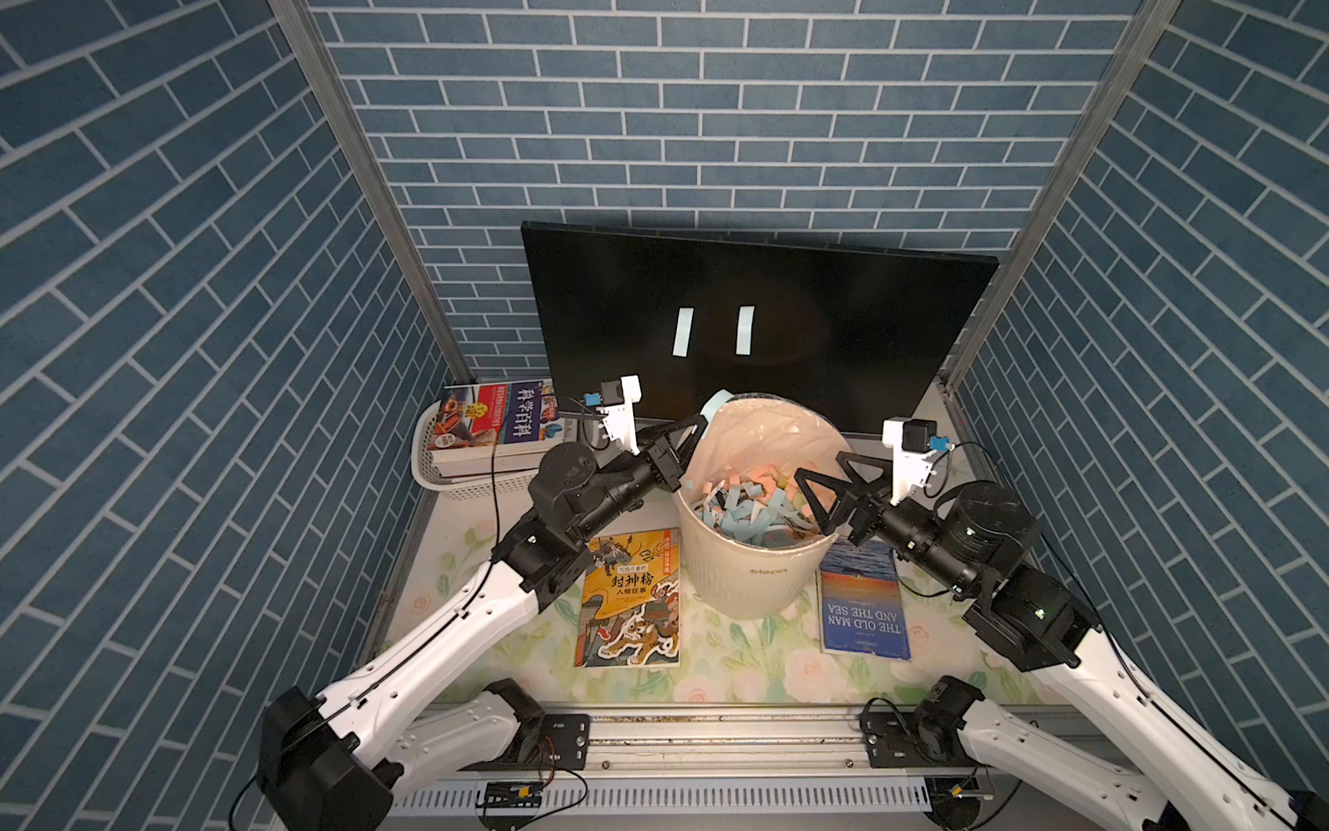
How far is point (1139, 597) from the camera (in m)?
0.76
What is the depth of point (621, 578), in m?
0.90
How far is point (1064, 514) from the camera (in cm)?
90.8
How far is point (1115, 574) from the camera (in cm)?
79.8
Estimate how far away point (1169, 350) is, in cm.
70.8
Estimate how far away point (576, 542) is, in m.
0.54
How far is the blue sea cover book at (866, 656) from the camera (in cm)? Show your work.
Physical span ≈ 15.1 cm
Endpoints: (820, 651), (911, 660)
Span in pixels = √((911 − 820)² + (660 − 651)²) = 91 px
Focal length ≈ 510 px
Distance from the camera = focal length × physical span / span in pixels = 510 × 15.1 / 91 = 84.6 cm
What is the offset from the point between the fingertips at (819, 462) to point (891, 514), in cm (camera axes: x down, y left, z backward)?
4.9, -5.7, 7.9
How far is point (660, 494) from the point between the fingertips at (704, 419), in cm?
11.0
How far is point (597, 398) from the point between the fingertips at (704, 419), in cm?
14.2
